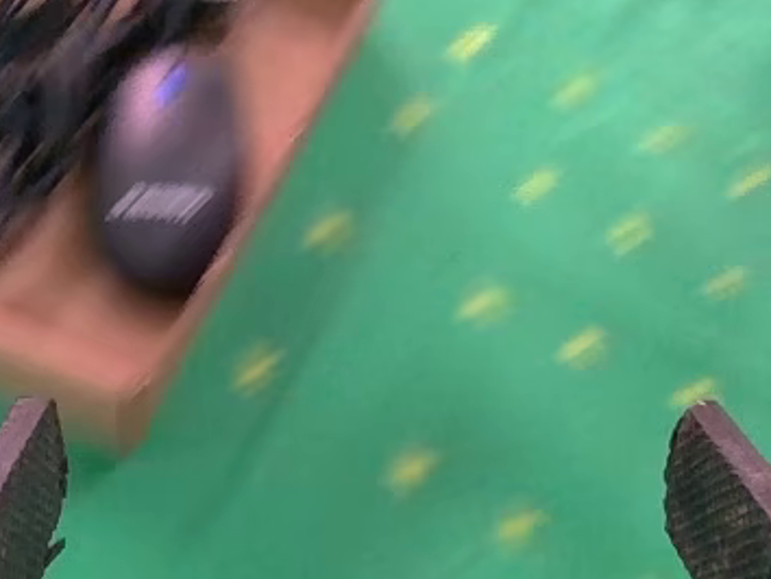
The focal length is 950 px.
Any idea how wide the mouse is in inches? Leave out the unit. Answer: 2.0
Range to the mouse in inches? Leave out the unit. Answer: 13.0
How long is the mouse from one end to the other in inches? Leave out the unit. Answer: 3.5
